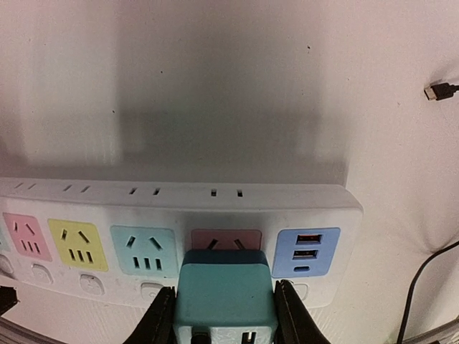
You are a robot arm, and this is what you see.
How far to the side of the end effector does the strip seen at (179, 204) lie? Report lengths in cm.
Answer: left 1.8 centimeters
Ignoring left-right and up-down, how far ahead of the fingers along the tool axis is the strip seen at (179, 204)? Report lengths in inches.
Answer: 0.9 inches
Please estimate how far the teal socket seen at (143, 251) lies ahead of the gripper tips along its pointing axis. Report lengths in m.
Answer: 0.018 meters
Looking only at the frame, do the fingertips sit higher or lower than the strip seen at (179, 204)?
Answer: lower
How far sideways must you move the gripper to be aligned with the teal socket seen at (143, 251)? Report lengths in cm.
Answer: left 3.6 centimeters
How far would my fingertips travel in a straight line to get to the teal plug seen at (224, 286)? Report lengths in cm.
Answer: 1.0 centimeters
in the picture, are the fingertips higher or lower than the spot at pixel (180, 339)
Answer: higher
